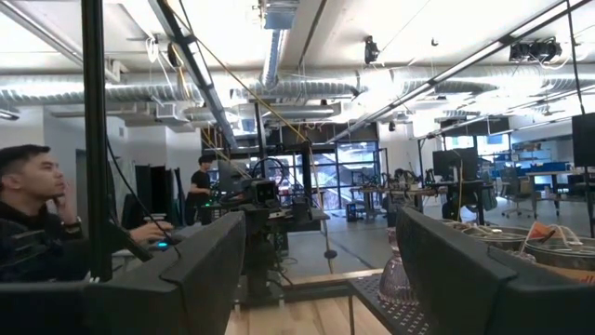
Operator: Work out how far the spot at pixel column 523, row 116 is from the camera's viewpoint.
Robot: The camera is 5.339 m from the spot at pixel column 523, row 116.
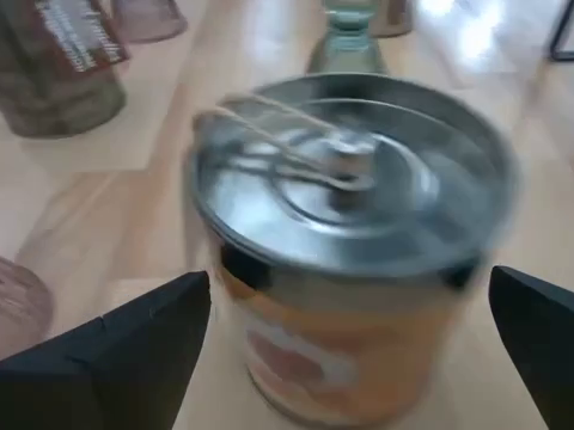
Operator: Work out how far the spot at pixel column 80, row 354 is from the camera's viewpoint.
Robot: The camera is 0.063 m from the spot at pixel column 80, row 354.
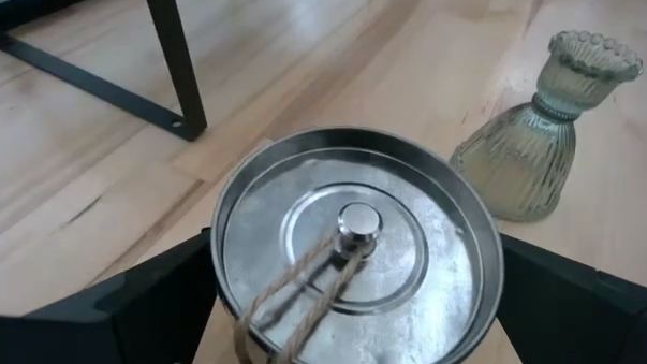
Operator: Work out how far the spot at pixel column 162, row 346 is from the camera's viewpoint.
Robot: The camera is 0.072 m from the spot at pixel column 162, row 346.
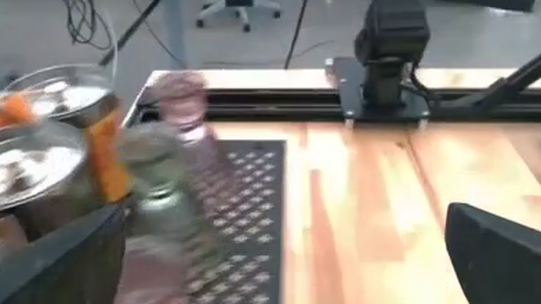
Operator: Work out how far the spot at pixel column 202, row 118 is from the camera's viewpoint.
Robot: The camera is 0.310 m from the spot at pixel column 202, row 118.
